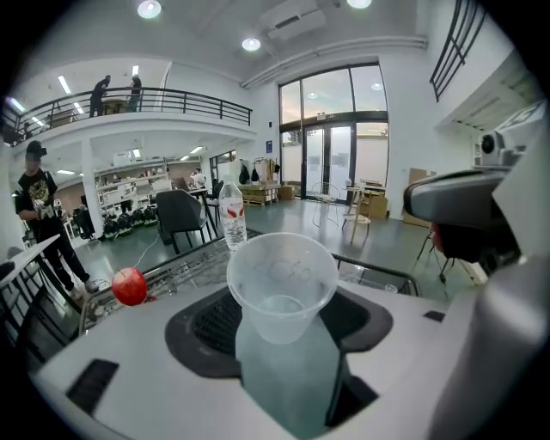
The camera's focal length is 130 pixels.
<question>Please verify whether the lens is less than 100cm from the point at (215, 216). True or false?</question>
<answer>False.</answer>
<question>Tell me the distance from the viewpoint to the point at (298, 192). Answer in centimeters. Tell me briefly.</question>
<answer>The point at (298, 192) has a depth from the camera of 439.5cm.</answer>
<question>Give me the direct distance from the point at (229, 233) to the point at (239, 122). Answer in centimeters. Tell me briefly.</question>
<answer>A string stretched from the point at (229, 233) to the point at (239, 122) would measure 529.9cm.</answer>
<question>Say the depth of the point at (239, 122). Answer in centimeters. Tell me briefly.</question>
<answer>Seen from the camera, the point at (239, 122) lies at a depth of 403.0cm.</answer>
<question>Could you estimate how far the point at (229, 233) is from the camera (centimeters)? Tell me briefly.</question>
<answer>The depth of the point at (229, 233) is 37.2cm.</answer>
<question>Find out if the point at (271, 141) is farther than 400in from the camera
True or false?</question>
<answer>False.</answer>
